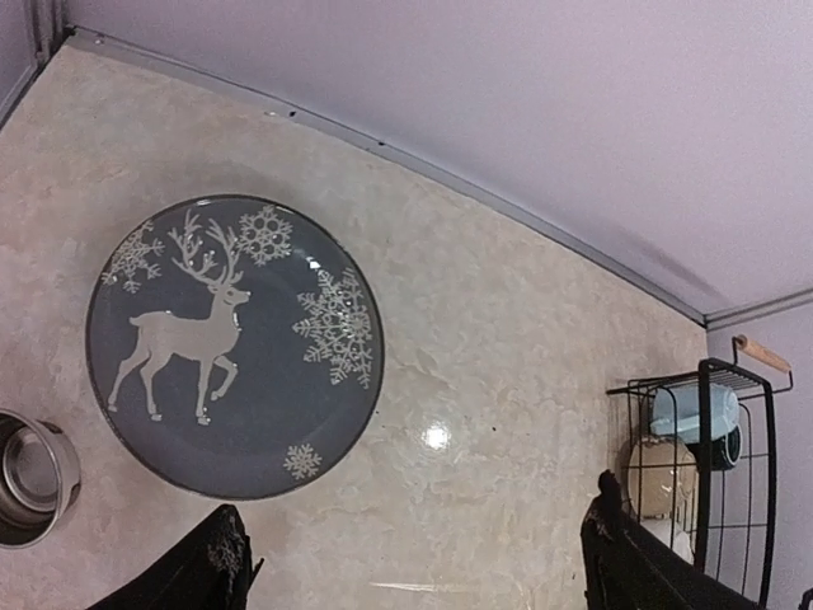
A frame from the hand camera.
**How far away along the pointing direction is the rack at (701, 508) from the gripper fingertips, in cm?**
17.0 cm

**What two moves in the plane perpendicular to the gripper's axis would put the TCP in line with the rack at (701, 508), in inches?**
12.0 in to the right, then 10.3 in down

